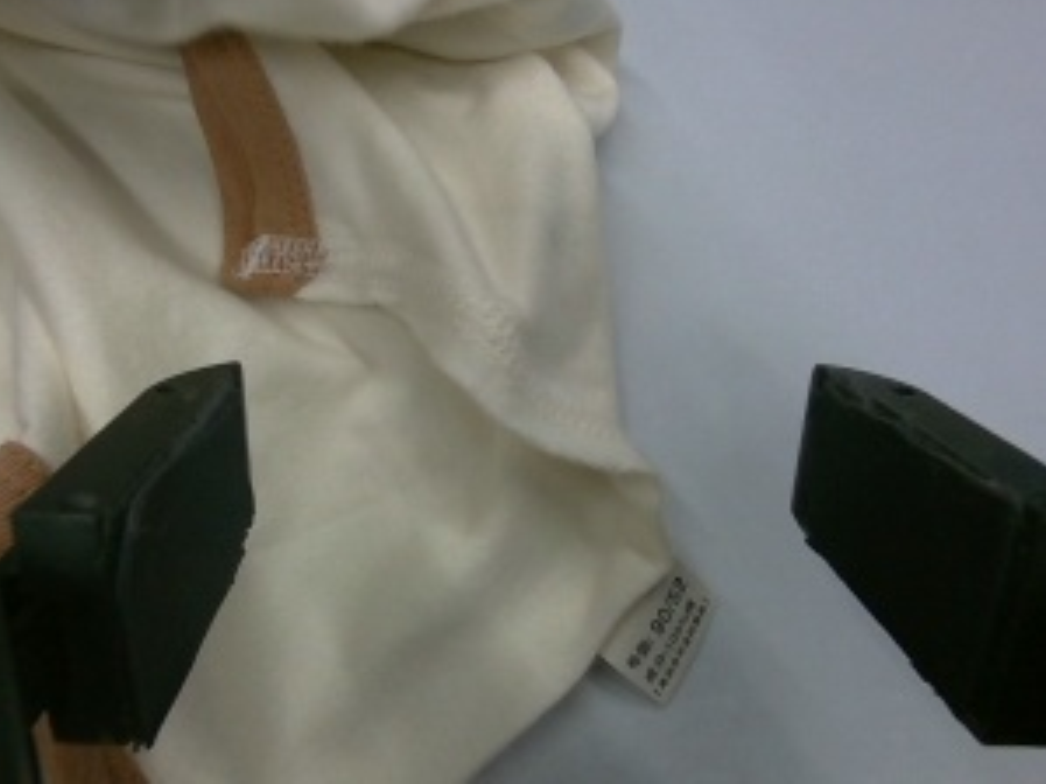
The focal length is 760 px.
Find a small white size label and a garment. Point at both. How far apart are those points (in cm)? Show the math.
Small white size label: pixel (662, 635), depth ≈ 11.9 cm
Garment: pixel (491, 379), depth ≈ 10.3 cm
Difference in the image plane ≈ 4.9 cm
Depth difference = 11.9 - 10.3 = 1.6 cm
Total distance = √(difference in the image plane² + depth difference²) = √(4.9² + 1.6²) = 5.2 cm
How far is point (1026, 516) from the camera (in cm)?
6.3
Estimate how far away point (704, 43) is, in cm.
16.6
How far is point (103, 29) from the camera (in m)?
0.130
